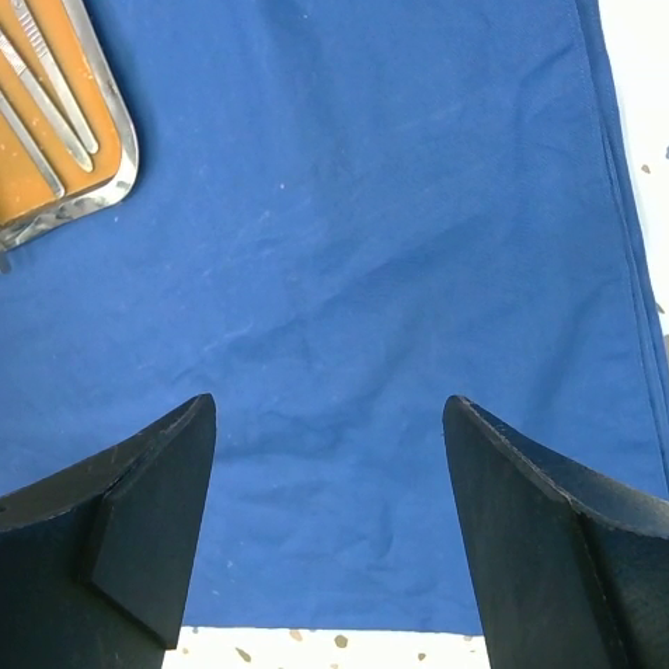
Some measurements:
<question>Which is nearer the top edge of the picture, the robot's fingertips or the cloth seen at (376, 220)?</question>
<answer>The cloth seen at (376, 220).</answer>
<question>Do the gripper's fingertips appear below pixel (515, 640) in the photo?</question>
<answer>No.</answer>
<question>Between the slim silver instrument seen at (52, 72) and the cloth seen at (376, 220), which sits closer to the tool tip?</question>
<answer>The cloth.</answer>
